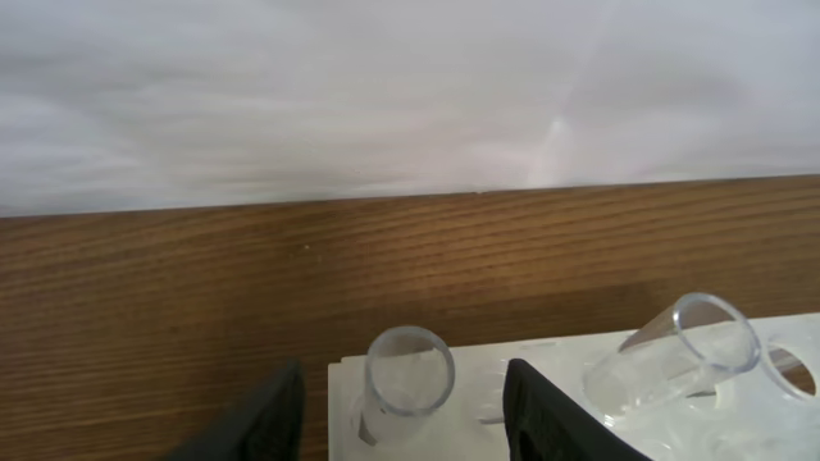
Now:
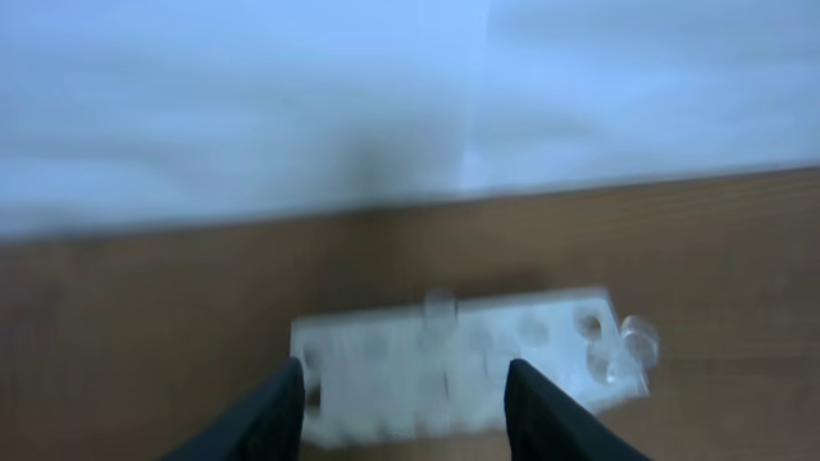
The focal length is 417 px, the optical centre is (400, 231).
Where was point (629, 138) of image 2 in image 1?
[761, 108]
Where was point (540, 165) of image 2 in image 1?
[637, 143]
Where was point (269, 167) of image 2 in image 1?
[269, 118]
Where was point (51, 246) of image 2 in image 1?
out of view
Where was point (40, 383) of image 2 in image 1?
out of view
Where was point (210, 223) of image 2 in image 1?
[170, 209]
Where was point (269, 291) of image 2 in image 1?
[259, 308]
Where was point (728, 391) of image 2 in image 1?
out of view
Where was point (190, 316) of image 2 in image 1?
[125, 348]
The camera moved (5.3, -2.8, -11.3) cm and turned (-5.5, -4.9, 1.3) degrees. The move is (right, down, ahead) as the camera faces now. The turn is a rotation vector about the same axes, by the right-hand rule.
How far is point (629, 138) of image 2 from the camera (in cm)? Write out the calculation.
In image 1: (761, 108)
Lens distortion: small
With the camera's turn undone = (761, 108) rotated by (5.5, 4.9, -1.3) degrees = (840, 40)
Shift in x = 840 - 629 = 211 px
Pixels from centre = 840 - 400 = 440 px
Depth = (focal length × move right - pixels from centre × move ahead) / shift = (417 × 5.3 - 440 × (-11.3)) / 211 = (2210.1 - (-4972)) / 211 = 7182.1 / 211 = 34.0 cm
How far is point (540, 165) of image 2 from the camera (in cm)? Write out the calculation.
In image 1: (637, 143)
Lens distortion: small
With the camera's turn undone = (637, 143) rotated by (5.5, 4.9, -1.3) degrees = (691, 88)
Shift in x = 691 - 540 = 151 px
Pixels from centre = 691 - 400 = 291 px
Depth = (focal length × move right - pixels from centre × move ahead) / shift = (417 × 5.3 - 291 × (-11.3)) / 151 = (2210.1 - (-3288.3)) / 151 = 5498.4 / 151 = 36.4 cm
